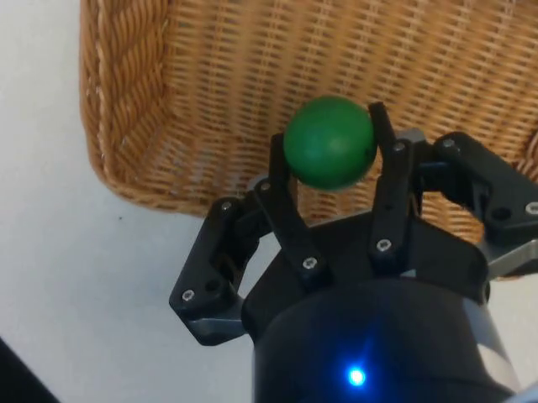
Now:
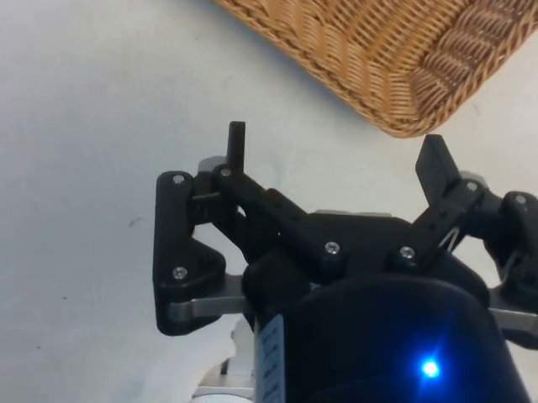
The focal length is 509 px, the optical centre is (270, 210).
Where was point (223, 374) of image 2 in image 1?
out of view
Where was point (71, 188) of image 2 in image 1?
[187, 355]
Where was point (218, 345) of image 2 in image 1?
out of view
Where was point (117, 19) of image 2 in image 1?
[167, 227]
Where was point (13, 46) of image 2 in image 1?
[91, 271]
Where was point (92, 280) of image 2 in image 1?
out of view
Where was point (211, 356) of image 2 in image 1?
out of view
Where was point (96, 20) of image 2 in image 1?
[149, 233]
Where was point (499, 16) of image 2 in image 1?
out of view
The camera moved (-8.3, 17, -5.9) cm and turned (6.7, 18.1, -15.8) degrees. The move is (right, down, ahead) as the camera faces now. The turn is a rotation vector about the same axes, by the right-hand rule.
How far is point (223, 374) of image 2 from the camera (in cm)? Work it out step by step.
Same point in image 1: out of view, so can't triangulate
Depth ~ 63.7 cm
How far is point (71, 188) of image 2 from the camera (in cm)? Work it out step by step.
Same point in image 1: (187, 355)
Lens distortion: small
Without the rotation = (187, 355) rotated by (-6.7, -18.1, 15.8) degrees = (-54, 387)
Shift in y = 387 - 188 = 199 px
Pixels from centre = 387 - 210 = 177 px
Depth = (focal length * move down - pixels from centre * move ahead) / shift = (509 * 17 - 177 * (-5.9)) / 199 = (8653 - (-1044.3)) / 199 = 9697.3 / 199 = 48.7 cm
